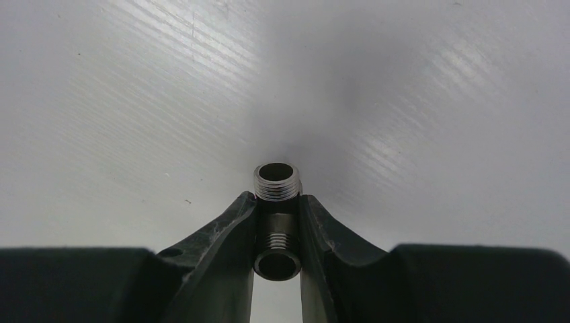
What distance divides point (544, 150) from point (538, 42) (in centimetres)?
5.6

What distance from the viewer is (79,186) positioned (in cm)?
17.3

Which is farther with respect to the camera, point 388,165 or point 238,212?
point 388,165

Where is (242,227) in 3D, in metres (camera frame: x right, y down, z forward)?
(-0.013, 0.022, 0.095)

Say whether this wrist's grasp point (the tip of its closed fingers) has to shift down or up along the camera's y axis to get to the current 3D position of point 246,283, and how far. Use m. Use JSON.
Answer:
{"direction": "down", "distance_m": 0.025}

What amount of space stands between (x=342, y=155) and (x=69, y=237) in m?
0.192

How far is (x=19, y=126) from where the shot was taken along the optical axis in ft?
0.504

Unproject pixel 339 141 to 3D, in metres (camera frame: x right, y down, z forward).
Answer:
(0.029, -0.009, 0.146)

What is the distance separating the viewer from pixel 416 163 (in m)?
0.150

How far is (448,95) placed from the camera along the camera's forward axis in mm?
131

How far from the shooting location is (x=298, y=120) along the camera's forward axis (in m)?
0.142

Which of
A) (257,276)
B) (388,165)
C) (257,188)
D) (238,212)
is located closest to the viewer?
(238,212)

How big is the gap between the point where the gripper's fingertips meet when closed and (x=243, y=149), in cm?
3.0

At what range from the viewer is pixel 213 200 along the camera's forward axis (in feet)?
0.564

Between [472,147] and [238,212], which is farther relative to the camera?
[472,147]

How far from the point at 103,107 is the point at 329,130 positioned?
114 mm

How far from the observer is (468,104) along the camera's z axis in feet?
0.434

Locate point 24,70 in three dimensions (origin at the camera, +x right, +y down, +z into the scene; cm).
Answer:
(-12.3, -4.3, 13.7)

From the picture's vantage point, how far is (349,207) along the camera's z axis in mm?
168

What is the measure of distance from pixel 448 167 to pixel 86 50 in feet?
0.605

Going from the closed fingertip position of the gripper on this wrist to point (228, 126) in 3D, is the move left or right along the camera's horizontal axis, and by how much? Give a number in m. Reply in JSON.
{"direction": "left", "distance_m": 0.025}

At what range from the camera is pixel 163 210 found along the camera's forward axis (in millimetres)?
179

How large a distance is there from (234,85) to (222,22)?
27 mm

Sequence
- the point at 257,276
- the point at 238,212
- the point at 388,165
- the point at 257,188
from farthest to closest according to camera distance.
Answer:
the point at 257,276, the point at 388,165, the point at 257,188, the point at 238,212

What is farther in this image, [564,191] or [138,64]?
[564,191]

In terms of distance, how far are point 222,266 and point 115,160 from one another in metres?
0.131

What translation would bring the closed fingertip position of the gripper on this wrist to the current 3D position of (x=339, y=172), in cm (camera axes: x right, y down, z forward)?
(3.3, -1.2, 0.6)
